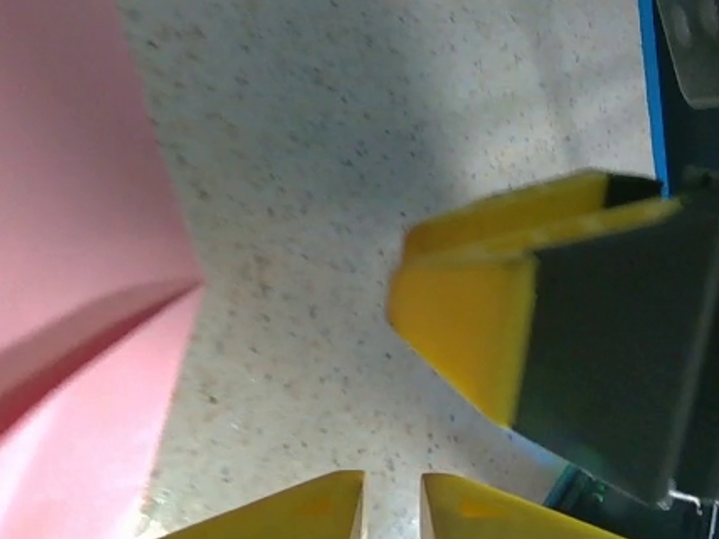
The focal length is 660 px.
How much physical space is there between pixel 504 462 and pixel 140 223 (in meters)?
0.237

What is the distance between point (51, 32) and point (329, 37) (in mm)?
100

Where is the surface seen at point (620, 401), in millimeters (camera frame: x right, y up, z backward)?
(49, -25, -121)

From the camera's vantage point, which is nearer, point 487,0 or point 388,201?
point 388,201

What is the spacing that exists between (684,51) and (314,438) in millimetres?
164

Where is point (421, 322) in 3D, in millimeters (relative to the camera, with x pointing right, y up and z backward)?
(13, -11, -140)

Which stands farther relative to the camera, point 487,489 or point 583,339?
point 583,339

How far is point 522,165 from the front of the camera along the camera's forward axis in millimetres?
349

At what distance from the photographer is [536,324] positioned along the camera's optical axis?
122 mm

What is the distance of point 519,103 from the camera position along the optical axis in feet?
1.131

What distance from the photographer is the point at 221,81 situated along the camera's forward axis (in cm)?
19.4

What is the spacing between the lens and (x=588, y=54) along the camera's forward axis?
0.423 metres

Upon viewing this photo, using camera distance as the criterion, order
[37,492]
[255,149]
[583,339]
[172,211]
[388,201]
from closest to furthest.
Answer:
[583,339], [37,492], [172,211], [255,149], [388,201]

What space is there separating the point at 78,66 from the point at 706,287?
0.148 meters

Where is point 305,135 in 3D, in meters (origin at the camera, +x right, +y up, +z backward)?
(-0.018, 0.045, -0.221)

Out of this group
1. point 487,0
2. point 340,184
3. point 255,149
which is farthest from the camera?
point 487,0

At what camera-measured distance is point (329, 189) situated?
9.08 inches

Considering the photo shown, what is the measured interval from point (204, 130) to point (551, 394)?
4.81 inches

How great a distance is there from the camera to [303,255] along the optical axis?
0.222 m

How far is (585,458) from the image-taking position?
125mm

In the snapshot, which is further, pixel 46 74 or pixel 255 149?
pixel 255 149

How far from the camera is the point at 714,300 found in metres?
0.115

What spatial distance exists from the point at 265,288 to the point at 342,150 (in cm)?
6.1
